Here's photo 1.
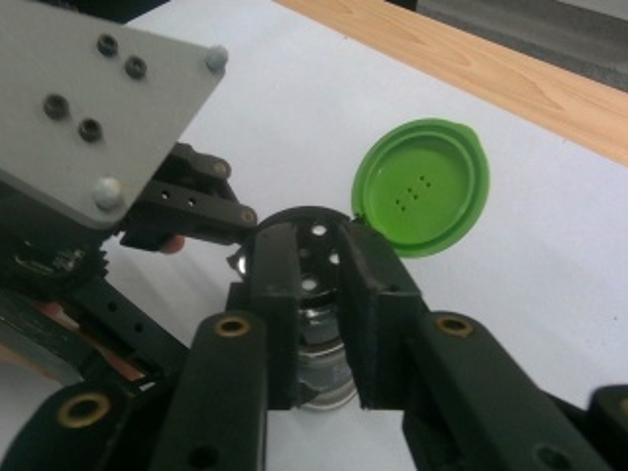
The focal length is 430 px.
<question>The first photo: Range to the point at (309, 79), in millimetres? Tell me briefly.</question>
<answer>Depth: 336 millimeters.</answer>
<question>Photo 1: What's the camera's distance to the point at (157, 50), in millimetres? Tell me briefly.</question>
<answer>72 millimeters or so.</answer>
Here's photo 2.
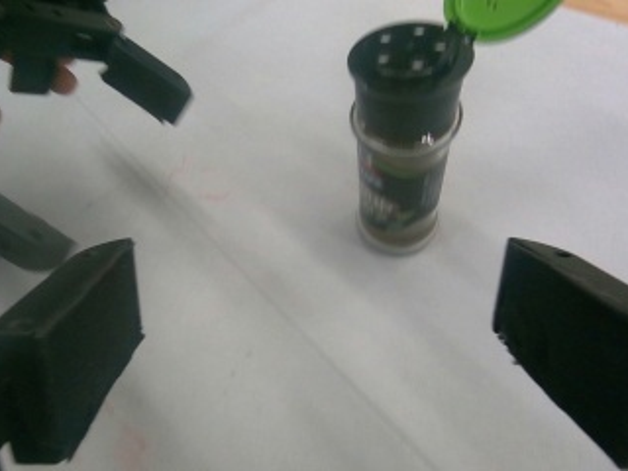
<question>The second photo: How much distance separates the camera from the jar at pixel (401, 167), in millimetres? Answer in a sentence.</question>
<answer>The depth is 167 millimeters.</answer>
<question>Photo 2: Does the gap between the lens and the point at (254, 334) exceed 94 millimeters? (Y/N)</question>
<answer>Y</answer>
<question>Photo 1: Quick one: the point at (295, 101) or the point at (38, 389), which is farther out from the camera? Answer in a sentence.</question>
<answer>The point at (295, 101) sits farther back.</answer>
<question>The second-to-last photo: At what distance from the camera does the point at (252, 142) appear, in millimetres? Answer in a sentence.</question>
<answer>Its depth is about 300 millimeters.</answer>
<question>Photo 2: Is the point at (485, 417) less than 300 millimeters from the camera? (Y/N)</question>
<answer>Y</answer>
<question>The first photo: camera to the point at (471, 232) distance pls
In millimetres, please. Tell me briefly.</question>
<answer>Roughly 247 millimeters.</answer>
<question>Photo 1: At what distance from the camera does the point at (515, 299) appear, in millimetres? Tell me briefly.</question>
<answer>Estimated at 222 millimeters.</answer>
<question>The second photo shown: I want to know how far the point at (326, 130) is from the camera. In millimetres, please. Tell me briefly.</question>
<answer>278 millimeters or so.</answer>
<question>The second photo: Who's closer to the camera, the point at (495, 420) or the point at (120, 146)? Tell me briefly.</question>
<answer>the point at (495, 420)</answer>
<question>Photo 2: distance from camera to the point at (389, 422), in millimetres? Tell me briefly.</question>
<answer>180 millimeters.</answer>
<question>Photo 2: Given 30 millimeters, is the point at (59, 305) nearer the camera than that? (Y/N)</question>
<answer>N</answer>
